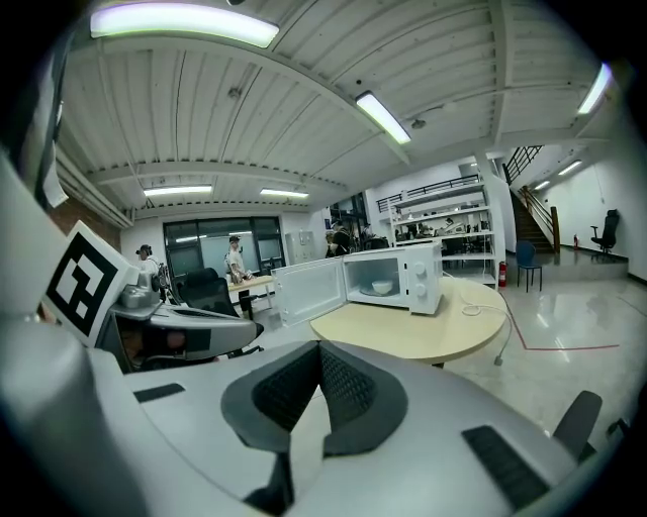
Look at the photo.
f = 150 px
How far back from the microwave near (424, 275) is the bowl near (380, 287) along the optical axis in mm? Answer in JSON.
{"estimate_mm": 216}

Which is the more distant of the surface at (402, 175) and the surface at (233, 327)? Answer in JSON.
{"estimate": "surface at (402, 175)"}

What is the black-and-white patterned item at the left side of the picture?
A square fiducial marker

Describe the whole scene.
A wide fisheye view shows a large indoor workspace with a corrugated ceiling, bright strip lights and a shiny floor. A white microwave with its door open sits on a pale rounded table, with a bowl inside it. People, office chairs, shelves and a staircase are visible in the background, and a grey gripper fills the foreground.

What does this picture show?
It shows a gripper's view of an open white microwave on a light-coloured table in a large workshop-like room.

